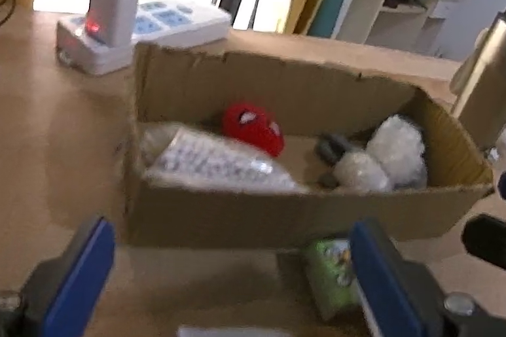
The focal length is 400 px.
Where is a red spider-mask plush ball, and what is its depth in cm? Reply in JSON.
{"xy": [247, 122], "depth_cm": 28.3}
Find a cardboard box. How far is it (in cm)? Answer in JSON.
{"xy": [189, 86], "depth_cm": 28.9}
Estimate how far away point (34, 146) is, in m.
0.26
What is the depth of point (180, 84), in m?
0.29
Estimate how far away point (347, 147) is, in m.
0.32
